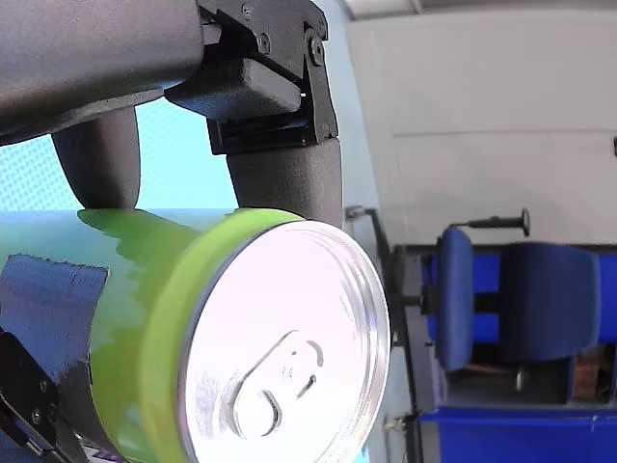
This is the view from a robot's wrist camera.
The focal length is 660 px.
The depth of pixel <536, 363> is 270.8 centimetres.
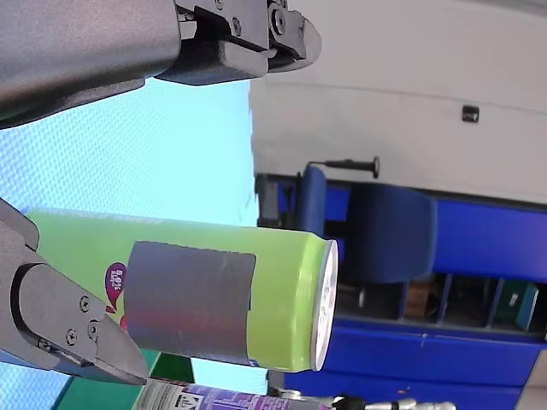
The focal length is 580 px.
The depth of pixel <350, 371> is 306.2 centimetres.
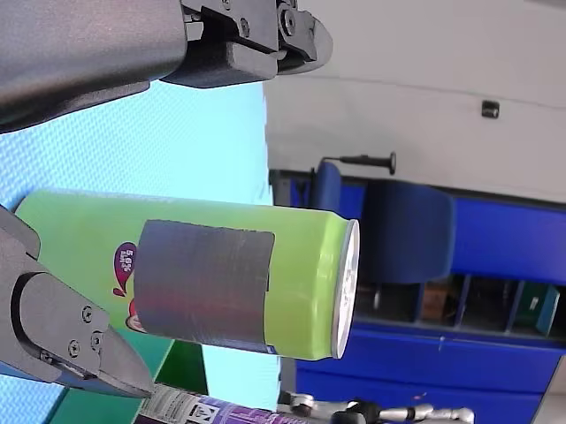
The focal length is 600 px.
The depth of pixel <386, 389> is 310.5 centimetres.
